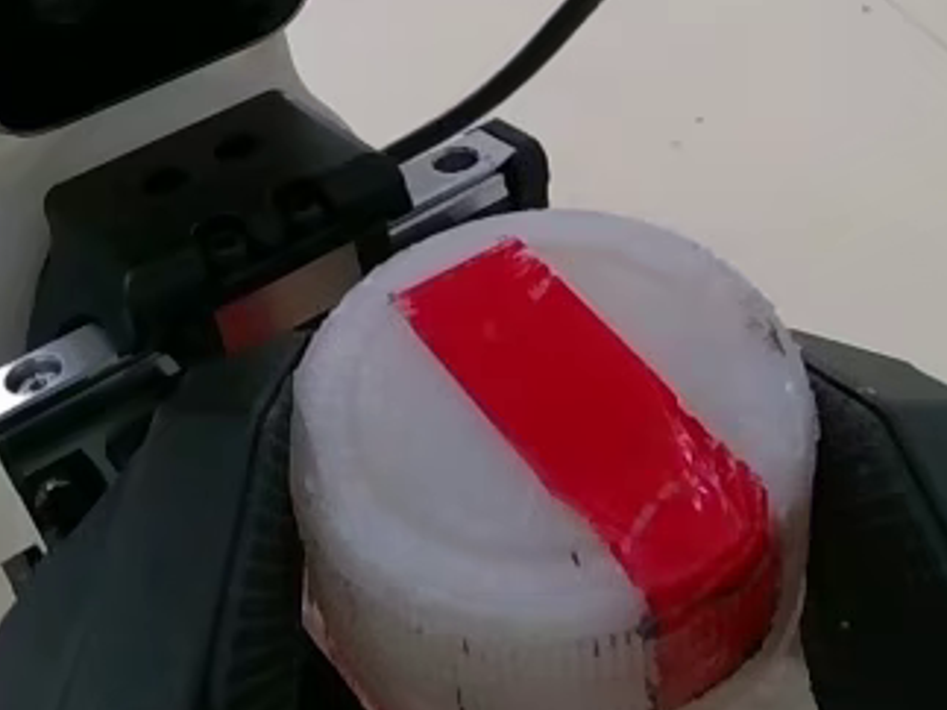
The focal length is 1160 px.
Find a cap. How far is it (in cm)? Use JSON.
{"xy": [549, 444], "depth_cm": 8.0}
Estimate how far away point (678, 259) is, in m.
0.092
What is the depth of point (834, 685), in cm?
8.0
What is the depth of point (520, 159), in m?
0.153
